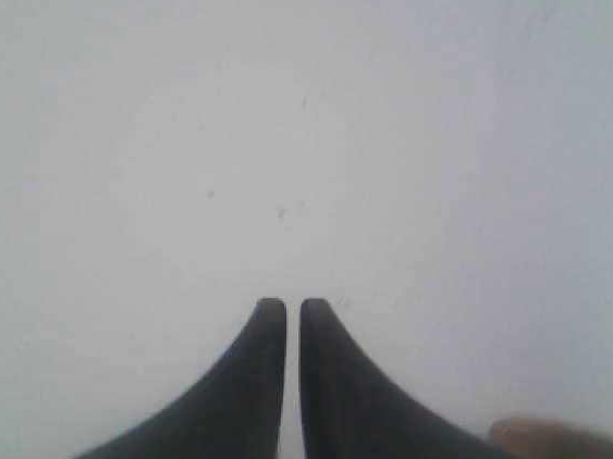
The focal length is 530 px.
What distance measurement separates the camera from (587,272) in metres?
0.69

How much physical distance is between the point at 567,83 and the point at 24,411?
2.635 feet

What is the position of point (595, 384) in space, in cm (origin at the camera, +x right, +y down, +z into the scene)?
(35.5, 19.0, 67.8)

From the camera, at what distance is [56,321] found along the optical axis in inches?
27.03

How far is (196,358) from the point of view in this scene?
0.68 metres

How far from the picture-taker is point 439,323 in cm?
68.4

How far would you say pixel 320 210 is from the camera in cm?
70.2

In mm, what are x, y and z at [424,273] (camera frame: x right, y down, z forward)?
(150, 56, 690)

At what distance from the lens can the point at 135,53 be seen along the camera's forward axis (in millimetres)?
717

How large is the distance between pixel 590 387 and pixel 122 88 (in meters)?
0.71

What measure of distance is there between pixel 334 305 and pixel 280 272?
0.08 metres

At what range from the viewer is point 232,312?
2.263ft

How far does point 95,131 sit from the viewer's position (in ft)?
2.33

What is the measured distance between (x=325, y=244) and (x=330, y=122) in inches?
6.41

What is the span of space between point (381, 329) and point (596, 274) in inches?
10.89

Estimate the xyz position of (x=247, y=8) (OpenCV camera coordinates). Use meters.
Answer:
(-0.080, -0.300, 0.718)

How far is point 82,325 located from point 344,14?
531 millimetres

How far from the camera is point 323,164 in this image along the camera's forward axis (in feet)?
2.32
